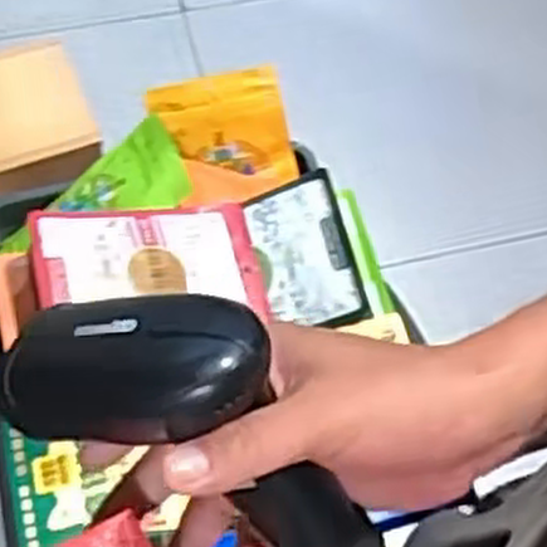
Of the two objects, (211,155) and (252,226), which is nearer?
(252,226)

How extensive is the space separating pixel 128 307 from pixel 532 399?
155 millimetres

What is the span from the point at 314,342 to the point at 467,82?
164.8 cm

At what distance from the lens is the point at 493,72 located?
6.396 ft

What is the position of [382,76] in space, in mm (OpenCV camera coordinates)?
(212, -382, 1922)

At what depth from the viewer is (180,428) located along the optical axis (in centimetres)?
36.2

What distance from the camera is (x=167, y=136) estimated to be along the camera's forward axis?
1060 mm

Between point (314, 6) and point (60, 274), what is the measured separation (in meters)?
1.195

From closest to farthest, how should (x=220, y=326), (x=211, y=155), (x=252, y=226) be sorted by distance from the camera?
(x=220, y=326) → (x=252, y=226) → (x=211, y=155)

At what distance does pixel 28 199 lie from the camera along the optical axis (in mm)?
1072

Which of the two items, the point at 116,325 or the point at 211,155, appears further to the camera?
the point at 211,155

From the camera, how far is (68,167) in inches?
49.96

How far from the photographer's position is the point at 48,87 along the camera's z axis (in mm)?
1338

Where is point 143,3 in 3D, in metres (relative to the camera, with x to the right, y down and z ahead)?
(-0.247, -0.515, 1.860)

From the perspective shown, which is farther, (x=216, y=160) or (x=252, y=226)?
(x=216, y=160)

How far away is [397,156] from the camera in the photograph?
6.417ft

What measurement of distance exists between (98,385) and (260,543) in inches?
3.97

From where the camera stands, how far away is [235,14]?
1.849 meters

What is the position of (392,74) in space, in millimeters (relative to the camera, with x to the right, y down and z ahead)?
(231, -385, 1922)

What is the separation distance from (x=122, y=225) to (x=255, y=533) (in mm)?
475

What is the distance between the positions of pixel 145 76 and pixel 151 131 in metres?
0.813

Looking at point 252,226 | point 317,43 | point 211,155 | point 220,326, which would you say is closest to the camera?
point 220,326

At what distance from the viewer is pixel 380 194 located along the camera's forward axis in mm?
1952
